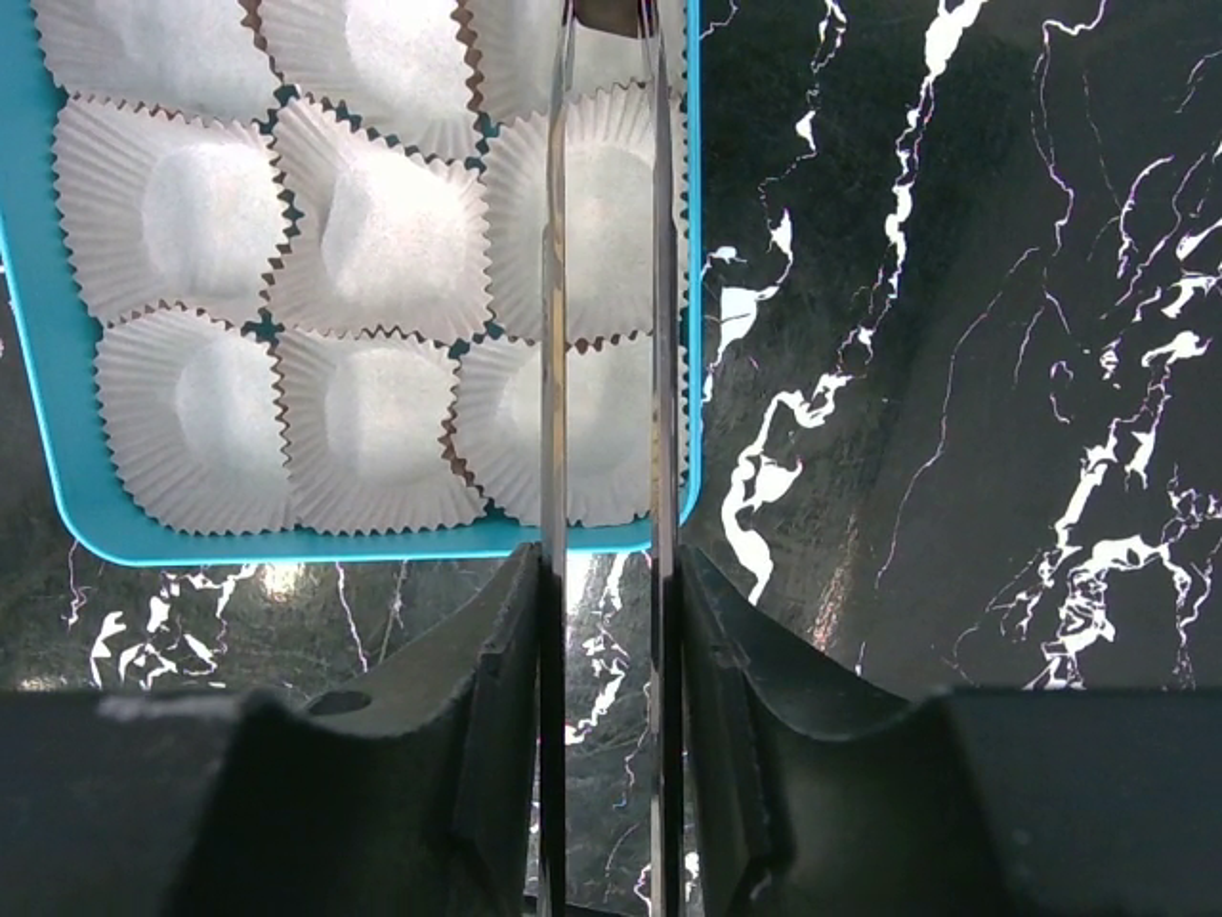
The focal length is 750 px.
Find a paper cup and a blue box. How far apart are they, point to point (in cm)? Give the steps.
Paper cup: pixel (367, 400), depth ≈ 23.9 cm
Blue box: pixel (107, 524), depth ≈ 22.2 cm
Gap in the image plane ≈ 8.2 cm
Depth gap = 23.9 − 22.2 = 1.7 cm
Straight-line distance = √(gap in the image plane² + depth gap²) = √(8.2² + 1.7²) = 8.4 cm
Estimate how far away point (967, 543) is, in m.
0.28
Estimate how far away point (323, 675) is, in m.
0.29
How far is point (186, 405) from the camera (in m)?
0.26
